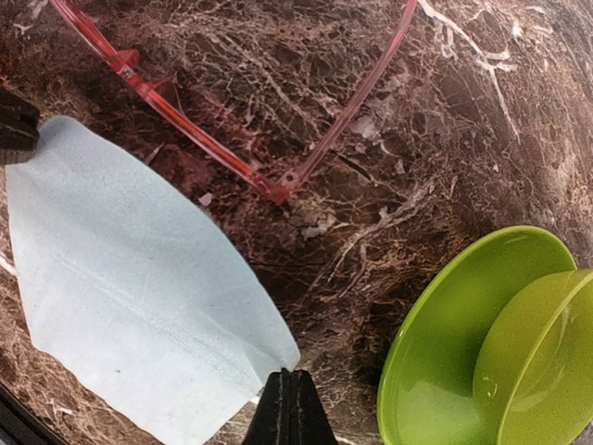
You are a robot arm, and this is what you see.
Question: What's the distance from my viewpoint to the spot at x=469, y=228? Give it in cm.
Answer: approximately 14.3 cm

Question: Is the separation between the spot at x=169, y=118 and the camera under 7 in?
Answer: yes

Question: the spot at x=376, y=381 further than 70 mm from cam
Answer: yes

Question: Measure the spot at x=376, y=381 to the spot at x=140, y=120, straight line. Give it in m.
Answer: approximately 0.168 m

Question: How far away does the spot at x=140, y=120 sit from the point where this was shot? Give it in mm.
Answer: approximately 125 mm

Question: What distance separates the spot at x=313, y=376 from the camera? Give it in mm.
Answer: approximately 140 mm

